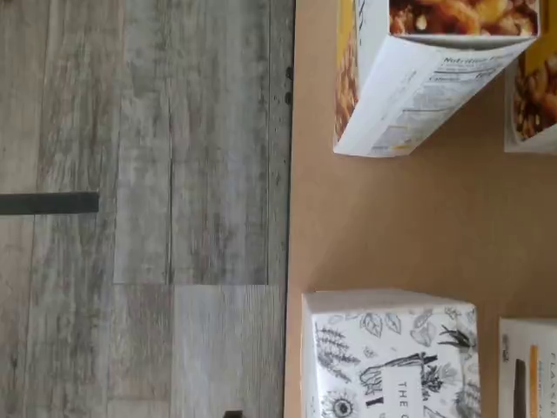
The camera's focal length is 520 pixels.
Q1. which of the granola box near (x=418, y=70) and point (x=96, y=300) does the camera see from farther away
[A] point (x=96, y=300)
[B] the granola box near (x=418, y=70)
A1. A

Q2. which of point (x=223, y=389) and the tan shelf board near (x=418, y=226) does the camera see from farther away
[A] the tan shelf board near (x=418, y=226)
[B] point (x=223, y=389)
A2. B

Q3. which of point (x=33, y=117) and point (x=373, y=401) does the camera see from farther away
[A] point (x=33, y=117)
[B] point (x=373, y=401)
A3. A

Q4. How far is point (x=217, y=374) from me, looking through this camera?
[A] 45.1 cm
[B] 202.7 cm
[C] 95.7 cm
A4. A

